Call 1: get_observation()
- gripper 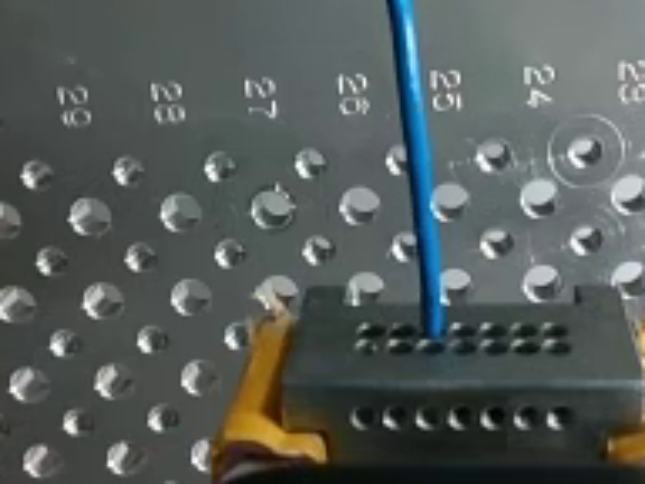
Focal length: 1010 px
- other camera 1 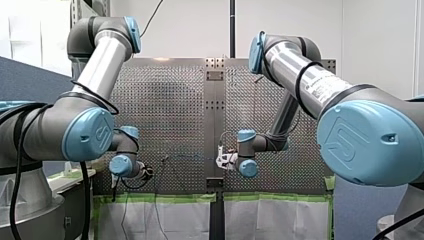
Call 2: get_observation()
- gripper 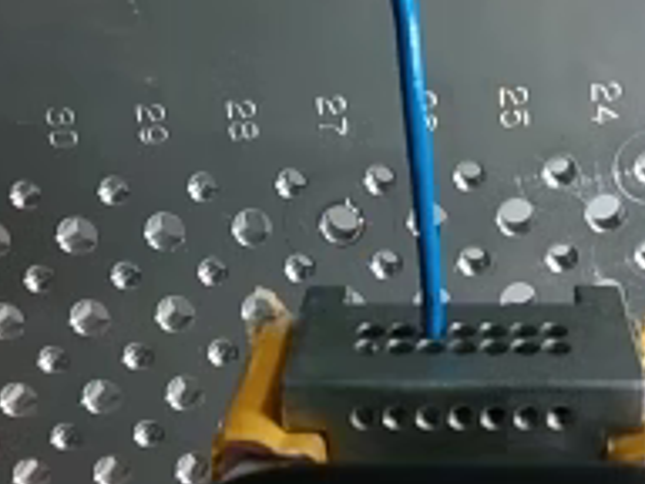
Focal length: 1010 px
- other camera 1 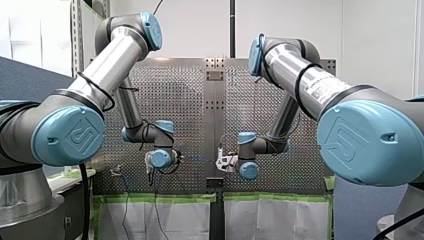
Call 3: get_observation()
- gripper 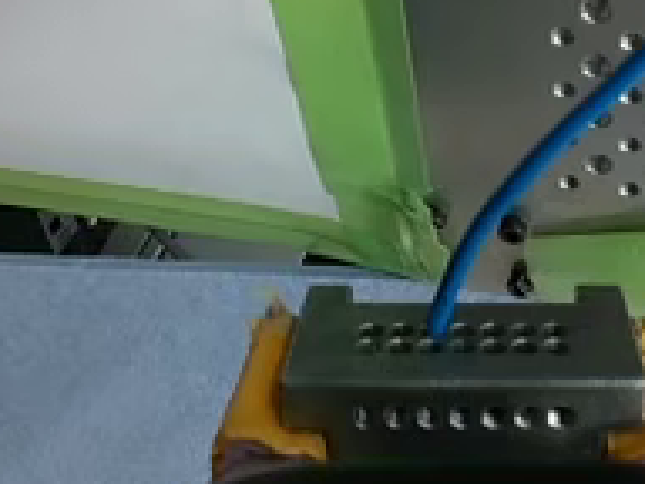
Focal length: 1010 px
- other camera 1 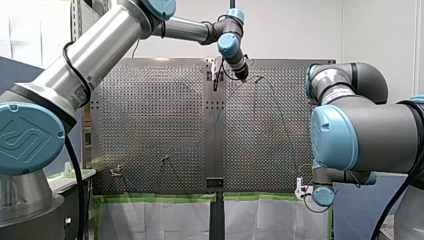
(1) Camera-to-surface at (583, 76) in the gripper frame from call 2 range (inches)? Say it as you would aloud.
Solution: eight inches
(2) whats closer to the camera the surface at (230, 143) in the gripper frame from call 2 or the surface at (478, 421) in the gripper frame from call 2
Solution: the surface at (478, 421) in the gripper frame from call 2
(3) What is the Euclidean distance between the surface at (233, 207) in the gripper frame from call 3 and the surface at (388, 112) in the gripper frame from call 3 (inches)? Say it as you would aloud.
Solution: four inches
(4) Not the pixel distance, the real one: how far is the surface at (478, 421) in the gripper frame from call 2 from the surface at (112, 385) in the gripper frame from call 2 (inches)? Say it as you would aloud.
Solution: six inches
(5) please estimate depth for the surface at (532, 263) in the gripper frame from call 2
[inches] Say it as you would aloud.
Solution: nine inches
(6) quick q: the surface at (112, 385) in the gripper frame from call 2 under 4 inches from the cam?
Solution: no
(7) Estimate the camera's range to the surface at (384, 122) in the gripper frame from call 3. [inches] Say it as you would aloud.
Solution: fourteen inches
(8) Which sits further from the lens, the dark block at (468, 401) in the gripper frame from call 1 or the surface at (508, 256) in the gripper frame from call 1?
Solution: the surface at (508, 256) in the gripper frame from call 1
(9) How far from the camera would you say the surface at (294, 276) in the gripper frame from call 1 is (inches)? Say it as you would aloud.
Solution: nine inches
